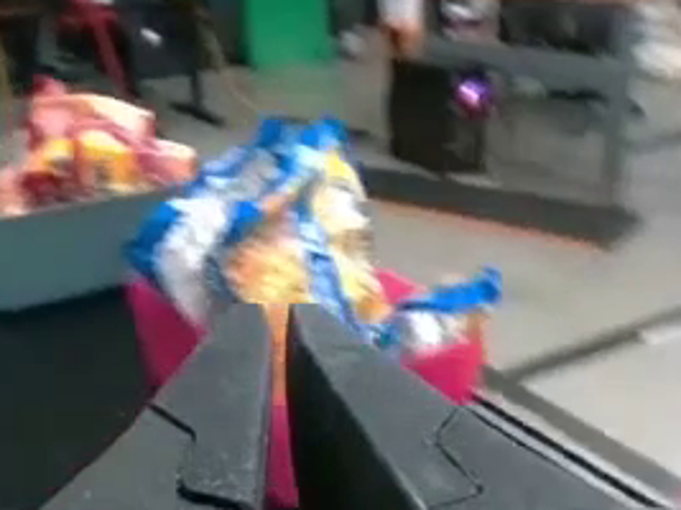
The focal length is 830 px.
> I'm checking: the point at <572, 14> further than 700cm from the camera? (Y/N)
N.
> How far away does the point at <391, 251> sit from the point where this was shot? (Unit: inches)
Roughly 120.2in.
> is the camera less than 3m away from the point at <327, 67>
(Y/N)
N.
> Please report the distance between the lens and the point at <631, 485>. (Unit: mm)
Roughly 400mm.
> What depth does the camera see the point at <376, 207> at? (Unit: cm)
Roughly 351.2cm.
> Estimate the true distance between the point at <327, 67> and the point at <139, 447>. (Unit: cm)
Roughly 605.4cm.
